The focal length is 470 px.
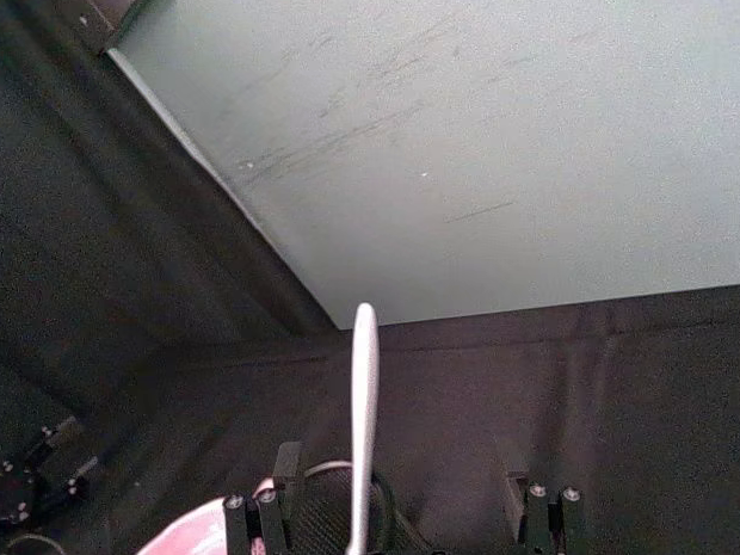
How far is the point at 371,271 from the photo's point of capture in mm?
937

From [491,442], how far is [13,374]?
0.836 metres

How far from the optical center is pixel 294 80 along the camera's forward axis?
0.722 meters

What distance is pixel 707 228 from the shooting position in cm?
60.9

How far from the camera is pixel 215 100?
2.679 feet

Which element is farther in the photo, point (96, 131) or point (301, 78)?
point (96, 131)

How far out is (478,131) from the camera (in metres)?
0.653

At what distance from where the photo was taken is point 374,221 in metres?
0.846

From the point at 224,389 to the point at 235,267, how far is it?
16.21 inches

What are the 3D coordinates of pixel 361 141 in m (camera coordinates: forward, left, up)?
(0.745, 0.014, 0.215)

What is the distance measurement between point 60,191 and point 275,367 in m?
0.556

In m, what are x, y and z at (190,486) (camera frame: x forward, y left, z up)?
(0.497, 0.193, -0.224)

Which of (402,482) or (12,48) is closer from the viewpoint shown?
(402,482)

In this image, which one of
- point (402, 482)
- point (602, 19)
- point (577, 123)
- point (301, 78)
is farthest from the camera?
point (301, 78)

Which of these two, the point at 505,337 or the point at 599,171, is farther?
the point at 599,171

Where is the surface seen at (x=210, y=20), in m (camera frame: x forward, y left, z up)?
(0.711, 0.242, 0.391)

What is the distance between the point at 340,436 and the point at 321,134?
510mm

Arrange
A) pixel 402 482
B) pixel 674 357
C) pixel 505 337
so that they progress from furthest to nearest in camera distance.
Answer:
pixel 505 337
pixel 402 482
pixel 674 357

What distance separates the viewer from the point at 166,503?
498 mm

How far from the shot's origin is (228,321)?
1009 millimetres

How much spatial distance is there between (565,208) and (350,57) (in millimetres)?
372

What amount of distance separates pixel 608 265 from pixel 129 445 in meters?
0.745

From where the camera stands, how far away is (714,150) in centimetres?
54.7
